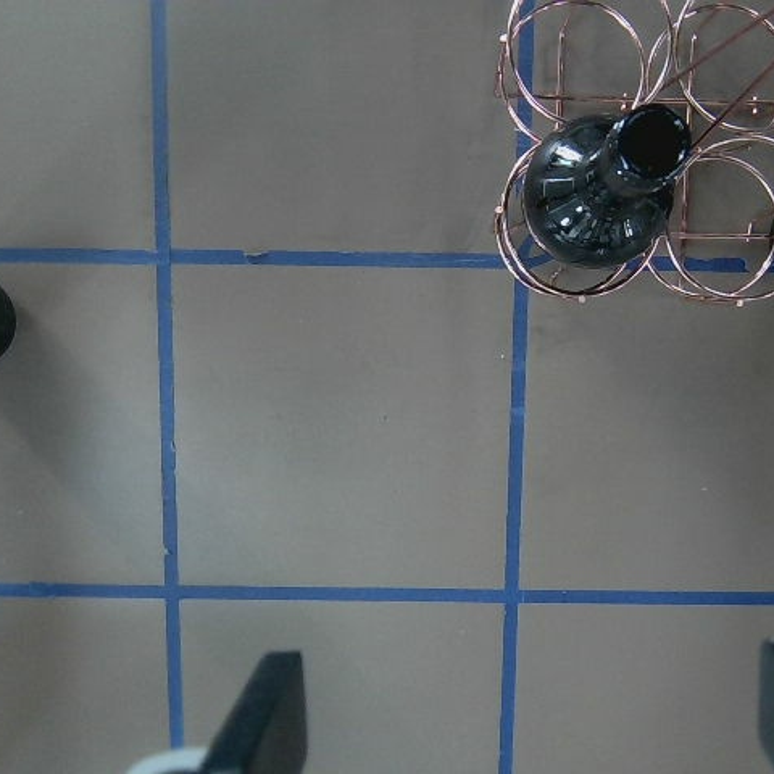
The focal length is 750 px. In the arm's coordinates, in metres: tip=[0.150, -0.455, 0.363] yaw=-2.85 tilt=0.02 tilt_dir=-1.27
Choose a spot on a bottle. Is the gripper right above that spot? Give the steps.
Bottle: pixel (634, 173)
Where the gripper would land: (490, 433)
Offset right in the picture ≈ 0.045 m
Offset up in the picture ≈ 0.124 m
Picture right, in the arm's axes = (cos(yaw), sin(yaw)) = (cos(-2.85), sin(-2.85)) = (-0.958, -0.287)
Picture up, in the arm's axes = (-sin(yaw), cos(yaw)) = (0.287, -0.958)
Move = offset right * picture right + offset up * picture up = 0.045 * (-0.958, -0.287) + 0.124 * (0.287, -0.958) = (-0.008, -0.132) m
Goal = tip + move = (0.150, -0.455) + (-0.008, -0.132) = (0.142, -0.587) m
Distance to move = sqrt((-0.008)^2 + (-0.132)^2) = 0.132 m
Lined up (within 0.02 m)? 0.132 >= 0.02, so no
